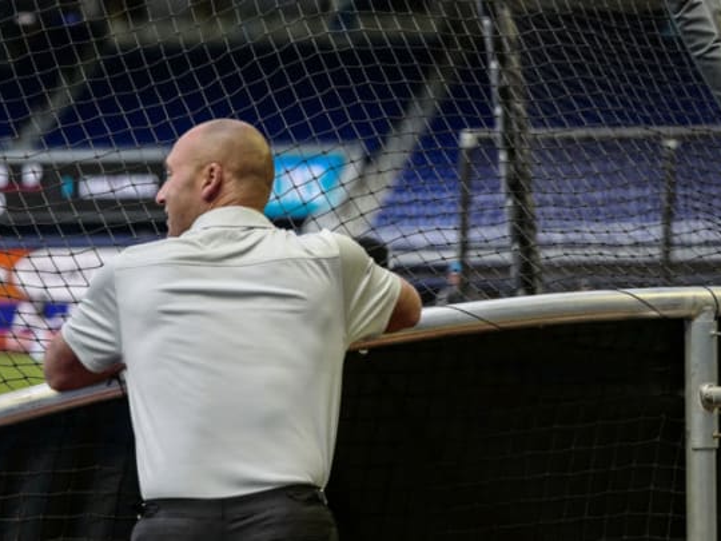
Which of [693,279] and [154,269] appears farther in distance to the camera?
[693,279]

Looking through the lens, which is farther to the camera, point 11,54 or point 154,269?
point 11,54

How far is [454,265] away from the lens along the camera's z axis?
9.47m

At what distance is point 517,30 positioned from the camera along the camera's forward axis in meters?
8.03

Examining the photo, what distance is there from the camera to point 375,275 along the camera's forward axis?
4.16m

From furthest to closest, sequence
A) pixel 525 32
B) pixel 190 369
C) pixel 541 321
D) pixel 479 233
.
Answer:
pixel 479 233, pixel 525 32, pixel 541 321, pixel 190 369

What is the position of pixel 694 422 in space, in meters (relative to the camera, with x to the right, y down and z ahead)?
(0.63, 0.29, 4.84)

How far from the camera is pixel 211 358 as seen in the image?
375 cm

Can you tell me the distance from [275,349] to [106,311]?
0.88 ft

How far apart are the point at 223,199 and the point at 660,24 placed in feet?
17.6

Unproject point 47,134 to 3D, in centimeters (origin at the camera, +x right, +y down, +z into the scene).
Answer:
(-167, -73, 1365)

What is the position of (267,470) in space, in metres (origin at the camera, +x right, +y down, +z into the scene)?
(-0.13, 0.29, 3.69)

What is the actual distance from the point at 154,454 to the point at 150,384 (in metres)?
0.11

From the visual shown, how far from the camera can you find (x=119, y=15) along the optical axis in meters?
11.1

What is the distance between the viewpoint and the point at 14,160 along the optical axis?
1114cm

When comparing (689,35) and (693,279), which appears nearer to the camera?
(689,35)

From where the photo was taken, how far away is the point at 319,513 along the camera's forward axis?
378 centimetres

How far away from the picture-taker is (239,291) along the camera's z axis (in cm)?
383

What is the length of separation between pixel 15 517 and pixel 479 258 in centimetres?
443

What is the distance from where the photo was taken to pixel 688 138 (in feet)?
30.2

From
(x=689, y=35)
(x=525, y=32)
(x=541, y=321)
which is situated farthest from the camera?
(x=525, y=32)

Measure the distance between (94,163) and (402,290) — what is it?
8350 millimetres

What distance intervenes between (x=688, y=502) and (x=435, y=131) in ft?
18.6
